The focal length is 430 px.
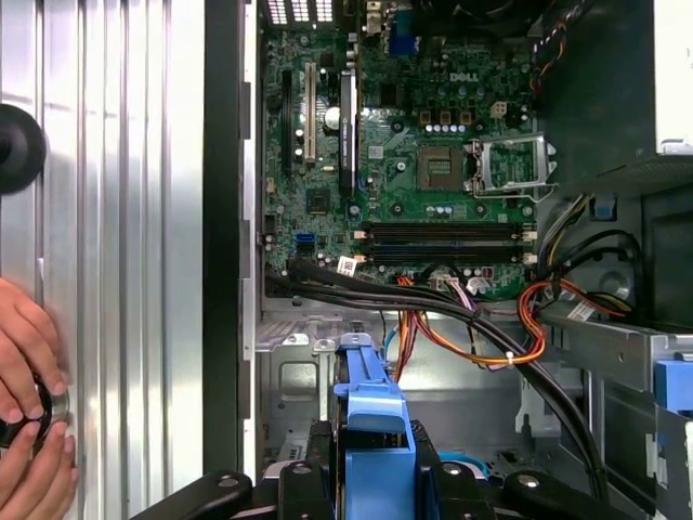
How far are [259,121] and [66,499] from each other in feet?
1.241

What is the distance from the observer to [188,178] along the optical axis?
40.0cm

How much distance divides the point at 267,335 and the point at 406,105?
0.787 feet

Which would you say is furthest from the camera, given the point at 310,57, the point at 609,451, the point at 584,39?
the point at 310,57

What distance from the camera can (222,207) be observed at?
22.7 cm

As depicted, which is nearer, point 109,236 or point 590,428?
point 590,428

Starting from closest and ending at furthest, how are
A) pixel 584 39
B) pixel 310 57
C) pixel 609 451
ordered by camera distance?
pixel 609 451 → pixel 584 39 → pixel 310 57

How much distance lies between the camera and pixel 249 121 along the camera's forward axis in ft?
0.770

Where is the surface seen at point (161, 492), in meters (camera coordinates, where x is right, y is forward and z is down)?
(-0.172, 0.395, 0.212)

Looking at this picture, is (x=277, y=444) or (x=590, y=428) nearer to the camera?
(x=590, y=428)

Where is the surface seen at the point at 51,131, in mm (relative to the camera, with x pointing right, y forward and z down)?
(-278, 399, -126)

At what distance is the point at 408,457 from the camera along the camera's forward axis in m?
0.123

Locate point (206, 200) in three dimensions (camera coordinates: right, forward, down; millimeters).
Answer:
(-75, 227, -34)

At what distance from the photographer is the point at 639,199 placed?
0.394 meters

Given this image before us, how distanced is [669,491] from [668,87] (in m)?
0.226

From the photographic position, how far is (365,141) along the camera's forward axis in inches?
15.17

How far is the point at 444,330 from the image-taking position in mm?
403

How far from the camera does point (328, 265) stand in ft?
1.249

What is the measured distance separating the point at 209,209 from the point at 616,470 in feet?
0.982

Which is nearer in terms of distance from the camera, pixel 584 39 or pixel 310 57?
pixel 584 39

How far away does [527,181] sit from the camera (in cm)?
38.1

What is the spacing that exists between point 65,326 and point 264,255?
7.99 inches

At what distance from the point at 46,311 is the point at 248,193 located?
29.2 centimetres
